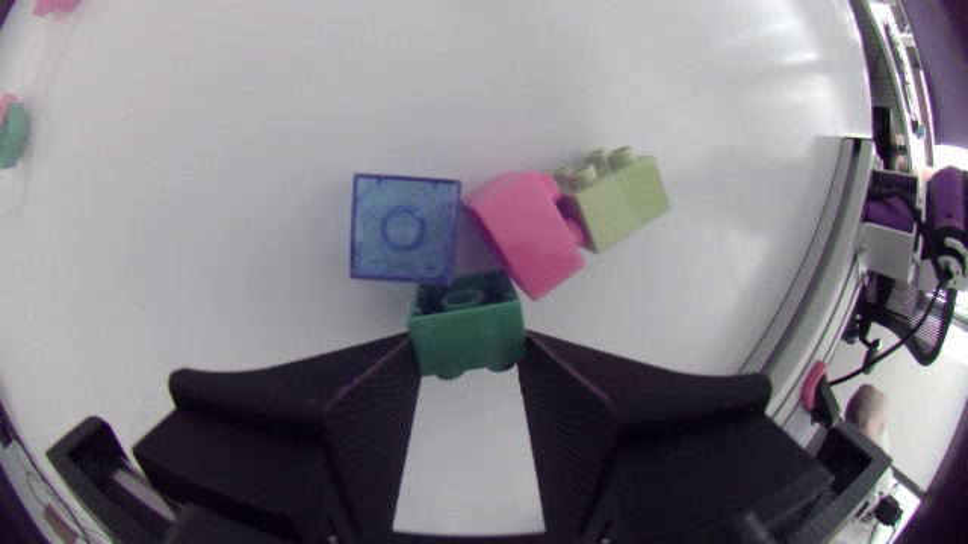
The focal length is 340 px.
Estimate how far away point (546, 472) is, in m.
0.070
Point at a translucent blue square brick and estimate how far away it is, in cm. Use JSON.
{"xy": [404, 206], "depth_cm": 9.6}
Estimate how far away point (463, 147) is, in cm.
11.3
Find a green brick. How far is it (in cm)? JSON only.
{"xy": [465, 333], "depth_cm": 9.0}
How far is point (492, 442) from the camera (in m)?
0.140
